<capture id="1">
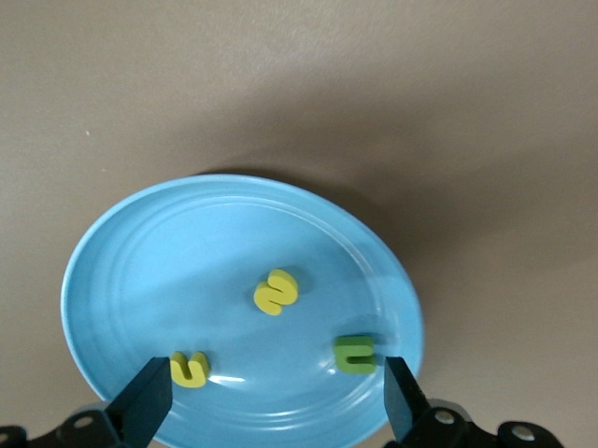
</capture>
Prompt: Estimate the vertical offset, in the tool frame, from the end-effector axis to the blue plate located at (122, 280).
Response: 2.9 centimeters up

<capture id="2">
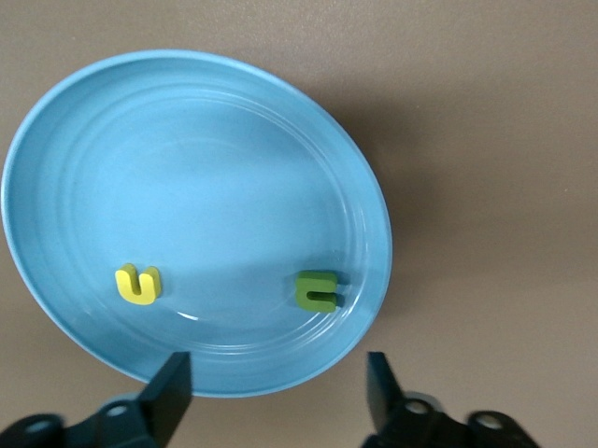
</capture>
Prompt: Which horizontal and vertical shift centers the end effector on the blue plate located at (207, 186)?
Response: 3.9 centimeters to the left / 8.1 centimeters up

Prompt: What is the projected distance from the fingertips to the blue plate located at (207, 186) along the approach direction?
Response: 3.2 centimeters

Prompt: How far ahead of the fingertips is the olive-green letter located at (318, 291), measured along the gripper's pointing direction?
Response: 4.2 centimeters

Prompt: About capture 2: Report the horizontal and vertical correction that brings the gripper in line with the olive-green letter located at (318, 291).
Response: 1.9 centimeters to the right / 2.4 centimeters up

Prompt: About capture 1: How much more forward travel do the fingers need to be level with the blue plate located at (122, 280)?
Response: 4.1 centimeters

